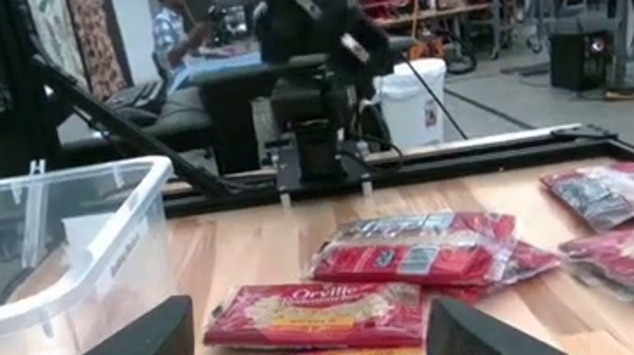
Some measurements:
fingertips to the red popcorn bag @ x=298, y=315 along approach axis: 27 cm
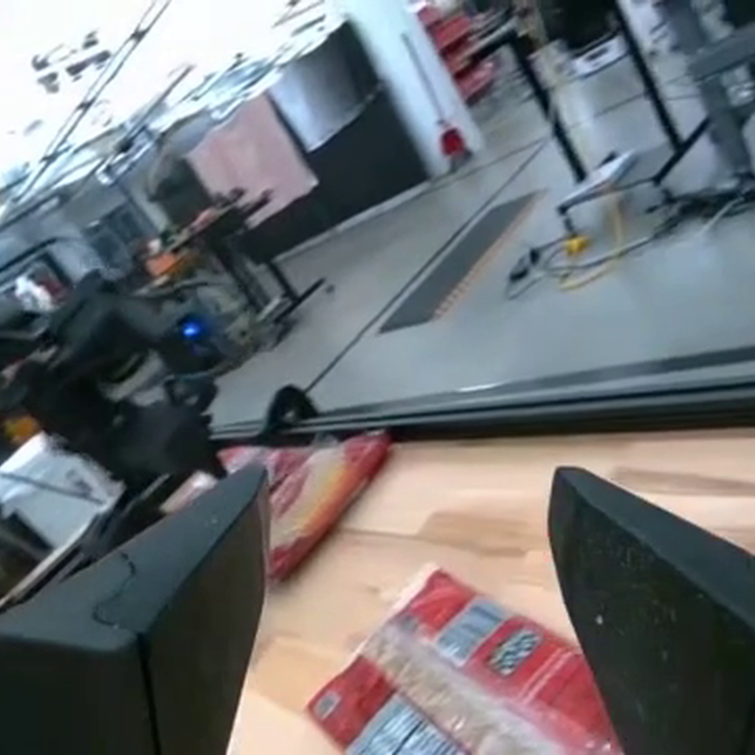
fingertips to the popcorn bag @ x=460, y=682 along approach axis: 15 cm
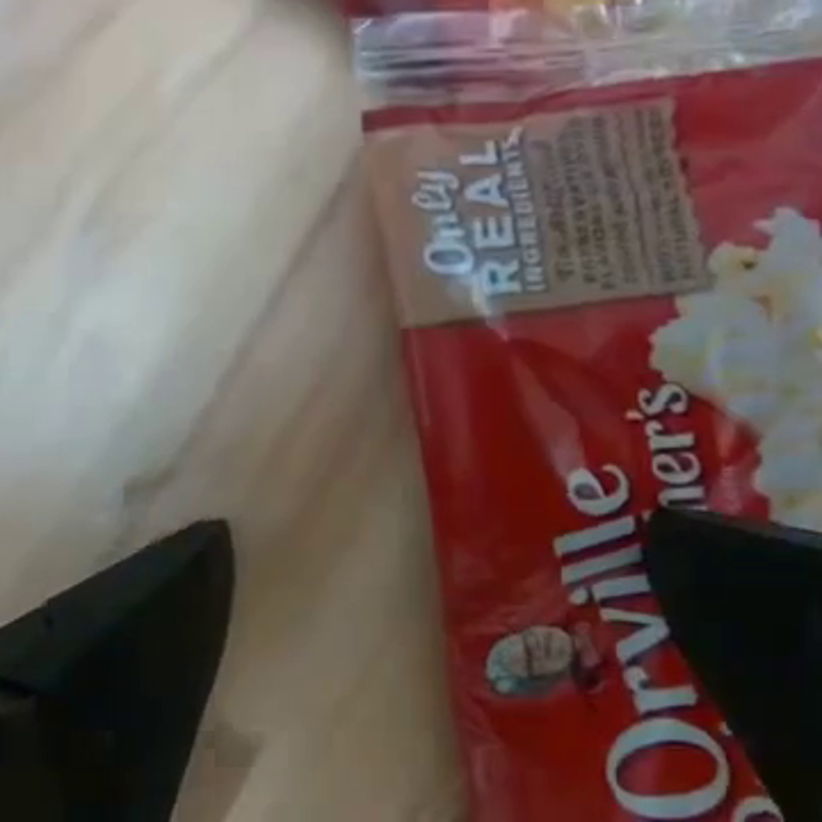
fingertips to the popcorn bag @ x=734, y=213 along approach axis: 2 cm
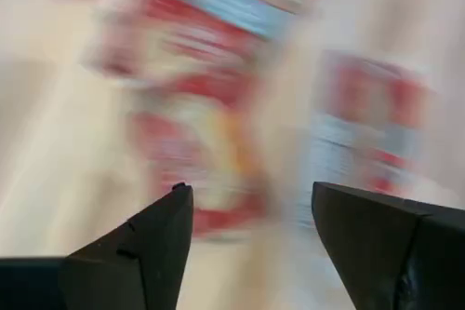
fingertips to the popcorn bag @ x=191, y=44 along approach axis: 26 cm
